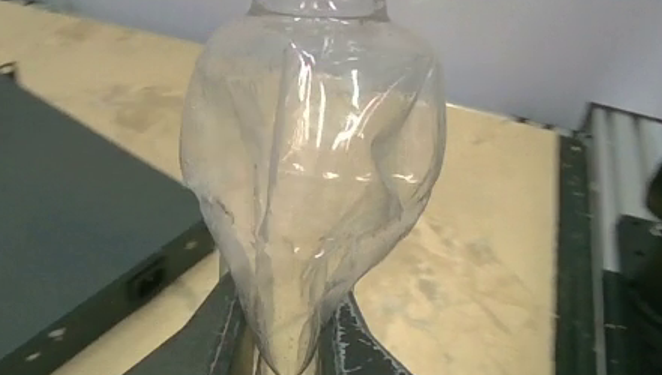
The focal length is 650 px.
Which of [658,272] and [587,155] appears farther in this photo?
[587,155]

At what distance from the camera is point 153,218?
45.9cm

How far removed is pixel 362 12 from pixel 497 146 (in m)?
0.57

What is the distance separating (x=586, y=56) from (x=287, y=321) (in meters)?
0.67

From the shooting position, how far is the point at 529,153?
0.66m

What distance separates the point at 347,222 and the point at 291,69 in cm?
2.8

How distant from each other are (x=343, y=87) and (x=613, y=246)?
1.653 feet

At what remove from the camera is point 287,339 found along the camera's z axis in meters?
0.11

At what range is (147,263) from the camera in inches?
17.03

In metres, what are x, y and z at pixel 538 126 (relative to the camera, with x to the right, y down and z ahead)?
(0.241, -0.071, 0.756)

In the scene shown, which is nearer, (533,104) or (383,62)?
(383,62)

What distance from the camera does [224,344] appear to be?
4.00 inches

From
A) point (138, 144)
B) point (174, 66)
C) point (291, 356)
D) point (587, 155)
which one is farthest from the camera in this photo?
point (174, 66)

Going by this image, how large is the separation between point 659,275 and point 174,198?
356mm

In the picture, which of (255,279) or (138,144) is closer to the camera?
(255,279)

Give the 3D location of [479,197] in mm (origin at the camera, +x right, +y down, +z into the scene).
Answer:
(135, 9, 592)

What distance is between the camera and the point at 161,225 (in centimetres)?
45.4

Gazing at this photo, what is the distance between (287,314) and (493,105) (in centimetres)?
69.2

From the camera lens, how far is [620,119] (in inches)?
28.34

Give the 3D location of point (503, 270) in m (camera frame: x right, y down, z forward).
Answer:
(0.138, 0.067, 0.521)

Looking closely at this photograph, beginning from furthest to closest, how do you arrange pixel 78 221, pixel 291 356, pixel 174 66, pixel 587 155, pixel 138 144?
pixel 174 66
pixel 587 155
pixel 138 144
pixel 78 221
pixel 291 356

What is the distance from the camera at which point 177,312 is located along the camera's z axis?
452 mm

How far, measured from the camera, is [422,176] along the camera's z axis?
0.410 ft
